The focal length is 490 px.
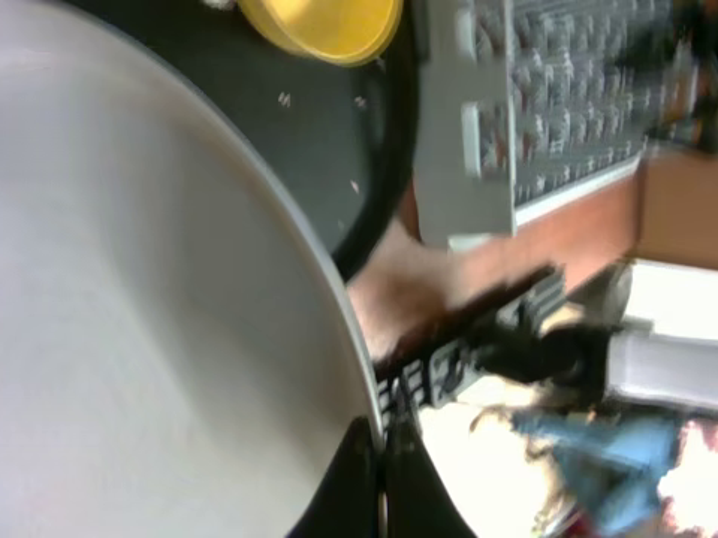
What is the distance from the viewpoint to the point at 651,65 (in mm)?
466

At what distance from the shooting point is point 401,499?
0.206 ft

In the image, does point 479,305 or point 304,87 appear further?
point 479,305

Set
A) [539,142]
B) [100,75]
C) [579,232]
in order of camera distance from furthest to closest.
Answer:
[579,232] → [539,142] → [100,75]

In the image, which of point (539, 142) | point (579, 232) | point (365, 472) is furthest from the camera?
point (579, 232)

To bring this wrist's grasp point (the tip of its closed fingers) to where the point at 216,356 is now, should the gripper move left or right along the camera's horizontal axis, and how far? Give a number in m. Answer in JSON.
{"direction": "left", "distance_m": 0.040}

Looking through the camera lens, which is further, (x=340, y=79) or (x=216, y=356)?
(x=340, y=79)

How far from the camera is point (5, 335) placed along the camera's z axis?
12.6 centimetres

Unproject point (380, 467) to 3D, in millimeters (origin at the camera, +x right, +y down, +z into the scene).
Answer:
(4, 33, 80)

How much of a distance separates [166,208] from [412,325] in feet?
1.266

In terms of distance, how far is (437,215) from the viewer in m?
0.456

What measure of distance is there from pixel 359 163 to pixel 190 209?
0.305 meters

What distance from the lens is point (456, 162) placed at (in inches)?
16.96

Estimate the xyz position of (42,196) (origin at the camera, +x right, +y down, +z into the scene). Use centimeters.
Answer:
(-7.8, -1.8, 12.4)

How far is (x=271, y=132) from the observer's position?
0.352 m

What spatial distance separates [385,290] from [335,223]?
0.290 feet

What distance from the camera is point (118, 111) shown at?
0.378 ft

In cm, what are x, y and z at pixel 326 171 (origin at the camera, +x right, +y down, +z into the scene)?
(-2.5, -7.8, 38.9)

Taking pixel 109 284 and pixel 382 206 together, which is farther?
pixel 382 206

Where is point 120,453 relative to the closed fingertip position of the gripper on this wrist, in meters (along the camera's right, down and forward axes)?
(-0.065, 0.013, 0.031)

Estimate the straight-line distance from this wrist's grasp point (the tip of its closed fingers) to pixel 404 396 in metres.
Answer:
0.385

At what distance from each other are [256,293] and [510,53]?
34.5cm

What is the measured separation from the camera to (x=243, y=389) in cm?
12.2

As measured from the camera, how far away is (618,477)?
1.362ft

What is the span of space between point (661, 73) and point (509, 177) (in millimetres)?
220

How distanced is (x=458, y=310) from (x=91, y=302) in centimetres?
44.5

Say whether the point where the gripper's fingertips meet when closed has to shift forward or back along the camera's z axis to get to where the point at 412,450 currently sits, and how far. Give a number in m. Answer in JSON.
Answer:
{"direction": "back", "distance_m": 0.019}
